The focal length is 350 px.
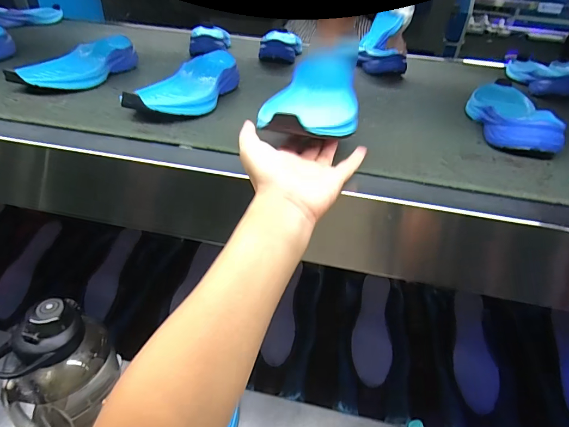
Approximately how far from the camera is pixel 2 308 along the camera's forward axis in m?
0.694

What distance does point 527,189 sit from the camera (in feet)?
1.246

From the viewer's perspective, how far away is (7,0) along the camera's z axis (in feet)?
3.365

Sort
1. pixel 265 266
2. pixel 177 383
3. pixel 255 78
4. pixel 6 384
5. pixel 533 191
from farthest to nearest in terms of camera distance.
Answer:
pixel 255 78
pixel 6 384
pixel 533 191
pixel 265 266
pixel 177 383

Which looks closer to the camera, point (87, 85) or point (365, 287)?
point (87, 85)

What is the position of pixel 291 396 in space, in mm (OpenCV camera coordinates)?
(11, 321, 621)

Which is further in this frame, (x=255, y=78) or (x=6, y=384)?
(x=255, y=78)

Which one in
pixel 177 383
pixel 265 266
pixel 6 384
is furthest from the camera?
pixel 6 384

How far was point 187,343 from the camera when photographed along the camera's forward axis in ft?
0.733

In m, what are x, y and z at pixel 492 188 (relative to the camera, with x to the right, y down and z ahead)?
(0.218, -0.026, 0.378)

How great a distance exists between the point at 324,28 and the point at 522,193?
3.592ft

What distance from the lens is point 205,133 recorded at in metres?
0.440

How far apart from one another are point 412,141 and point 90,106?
44.0 cm

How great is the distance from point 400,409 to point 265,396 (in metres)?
0.242

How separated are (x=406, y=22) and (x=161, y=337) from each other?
3.913 feet

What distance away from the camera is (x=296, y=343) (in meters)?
0.687

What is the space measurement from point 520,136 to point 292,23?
1231mm

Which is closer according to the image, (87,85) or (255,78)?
(87,85)

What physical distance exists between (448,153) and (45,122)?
0.499m

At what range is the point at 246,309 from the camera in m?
0.241

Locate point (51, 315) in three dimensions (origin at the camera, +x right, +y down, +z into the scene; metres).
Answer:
(-0.285, 0.125, 0.427)

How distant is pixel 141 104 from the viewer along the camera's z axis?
16.59 inches

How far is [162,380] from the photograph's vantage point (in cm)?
21.1
